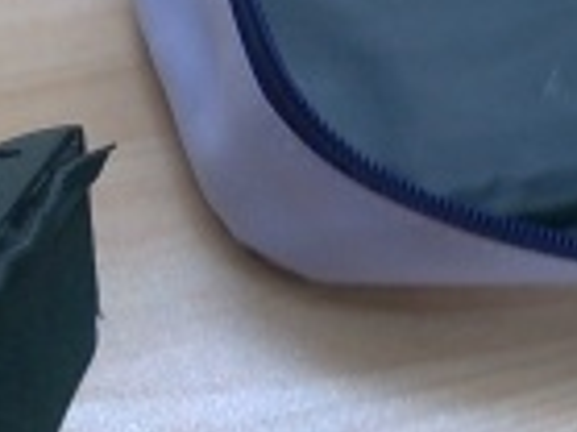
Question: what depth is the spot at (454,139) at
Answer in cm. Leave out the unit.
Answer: 19.4

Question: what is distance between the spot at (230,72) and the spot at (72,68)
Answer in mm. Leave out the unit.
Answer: 51

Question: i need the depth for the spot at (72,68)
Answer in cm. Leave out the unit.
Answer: 19.7

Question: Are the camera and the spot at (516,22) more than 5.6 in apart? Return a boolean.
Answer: True

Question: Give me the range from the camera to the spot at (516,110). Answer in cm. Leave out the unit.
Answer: 20.4

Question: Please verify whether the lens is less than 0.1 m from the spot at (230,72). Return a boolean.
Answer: False

